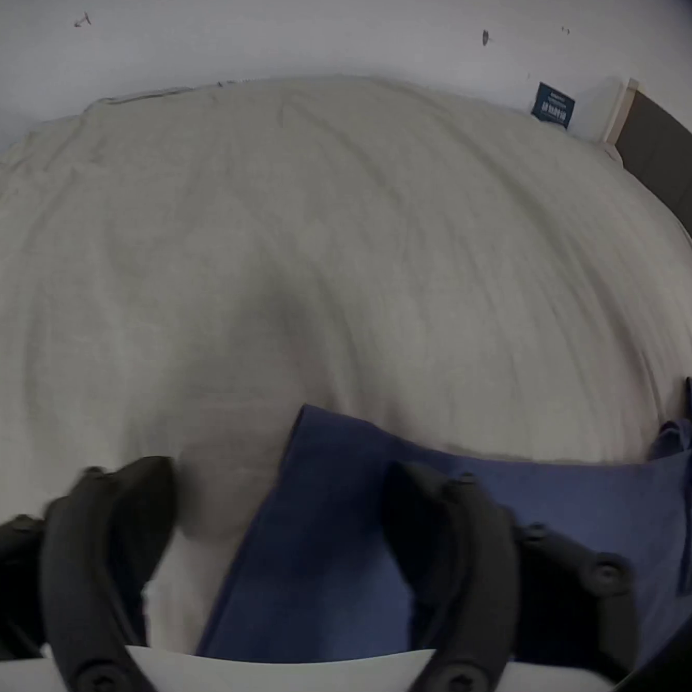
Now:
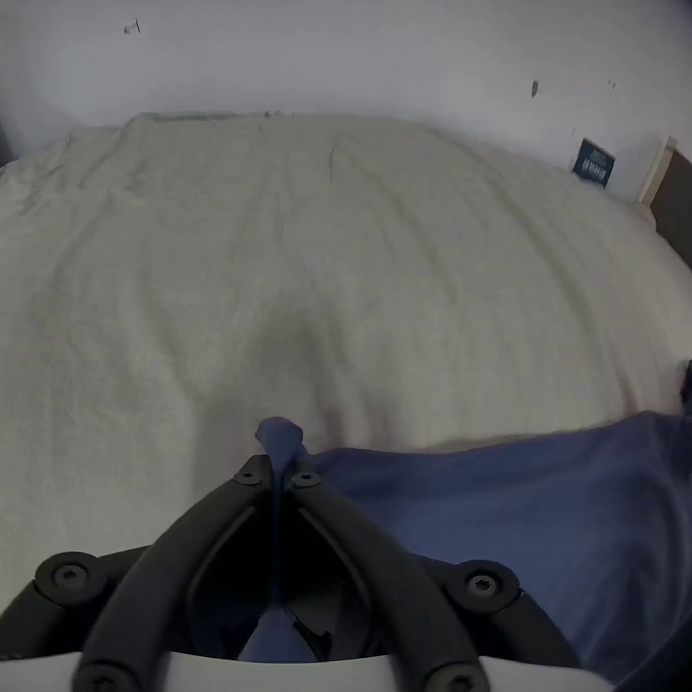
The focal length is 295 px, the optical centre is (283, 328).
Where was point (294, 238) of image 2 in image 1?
[249, 175]
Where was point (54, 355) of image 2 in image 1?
[30, 310]
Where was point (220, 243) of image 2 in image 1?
[181, 188]
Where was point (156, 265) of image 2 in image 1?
[122, 215]
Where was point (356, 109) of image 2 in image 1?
[308, 72]
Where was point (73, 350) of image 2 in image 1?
[48, 301]
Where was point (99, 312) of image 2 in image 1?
[71, 263]
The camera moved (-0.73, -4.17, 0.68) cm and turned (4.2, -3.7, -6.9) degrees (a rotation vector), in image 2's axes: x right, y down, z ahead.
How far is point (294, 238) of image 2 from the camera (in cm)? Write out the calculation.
In image 1: (249, 175)
Lens distortion: too large to triangulate
Estimated depth ~ 23.2 cm
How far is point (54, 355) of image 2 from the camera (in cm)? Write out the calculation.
In image 1: (30, 310)
Lens distortion: too large to triangulate
Estimated depth ~ 17.1 cm
